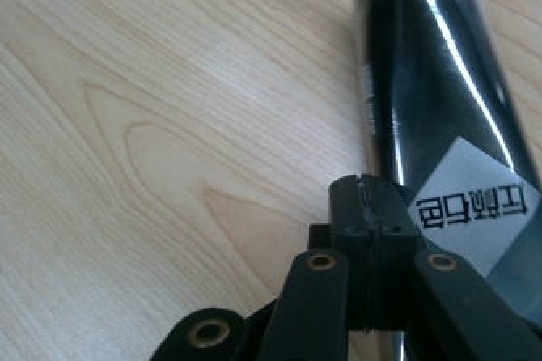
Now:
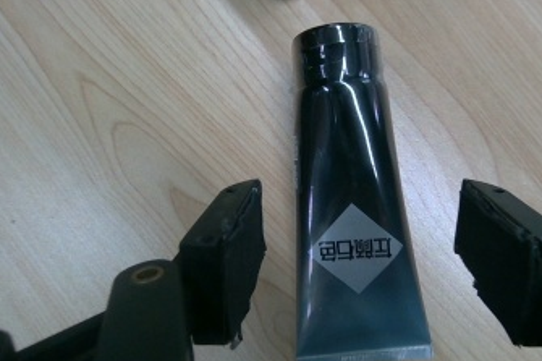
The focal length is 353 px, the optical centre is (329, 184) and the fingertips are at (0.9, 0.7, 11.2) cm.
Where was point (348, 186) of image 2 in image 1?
[449, 113]
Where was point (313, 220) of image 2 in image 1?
[404, 170]
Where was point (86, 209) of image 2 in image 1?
[95, 236]
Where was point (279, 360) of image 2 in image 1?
out of view
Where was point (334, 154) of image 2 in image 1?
[424, 70]
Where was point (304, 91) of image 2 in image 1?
[373, 5]
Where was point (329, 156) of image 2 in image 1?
[418, 73]
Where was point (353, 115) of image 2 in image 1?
[431, 14]
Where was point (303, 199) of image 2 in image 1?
[385, 146]
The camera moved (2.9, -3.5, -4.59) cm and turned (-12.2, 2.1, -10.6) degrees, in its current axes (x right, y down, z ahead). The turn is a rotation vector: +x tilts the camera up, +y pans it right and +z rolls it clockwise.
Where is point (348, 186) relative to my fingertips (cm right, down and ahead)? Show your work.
Same point in image 1: (449, 113)
Lens distortion: small
Without the rotation = (449, 113) rotated by (12.2, -2.1, 10.6) degrees = (460, 56)
Parallax in y = 56 - 186 = -130 px
Pixels from centre = 56 - 184 = -128 px
Depth = (focal length × move down - pixels from centre × move ahead) / parallax = (353 × (-3.5) - (-128) × (-4.59)) / (-130) = (-1235.5 - 587.52) / (-130) = -1823.02 / (-130) = 14.0 cm
Right of the camera = (x - centre x) × depth / focal length = (348 - 329) × 14.0 / 353 = 0.8 cm
Down from the camera = (y - centre y) × depth / focal length = (186 - 184) × 14.0 / 353 = 0.1 cm
Offset = (right, down, depth) - fingertips = (0.8, 0.1, 14.0) - (0.9, 0.7, 11.2) = (-0.1, -0.6, 2.8) cm
If I closed now, would that point be between the fingertips? no
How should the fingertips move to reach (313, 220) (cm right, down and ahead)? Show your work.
Same point in image 1: (404, 170)
Lens distortion: small
Without the rotation = (404, 170) rotated by (12.2, -2.1, 10.6) degrees = (401, 107)
Parallax in y = 107 - 220 = -113 px
Pixels from centre = 107 - 184 = -77 px
Depth = (focal length × move down - pixels from centre × move ahead) / parallax = (353 × (-3.5) - (-77) × (-4.59)) / (-113) = (-1235.5 - 353.43) / (-113) = -1588.93 / (-113) = 14.1 cm
Right of the camera = (x - centre x) × depth / focal length = (313 - 329) × 14.1 / 353 = -0.6 cm
Down from the camera = (y - centre y) × depth / focal length = (220 - 184) × 14.1 / 353 = 1.4 cm
Offset = (right, down, depth) - fingertips = (-0.6, 1.4, 14.1) - (0.9, 0.7, 11.2) = (-1.5, 0.7, 2.9) cm
If I closed now, would that point be between the fingertips? no
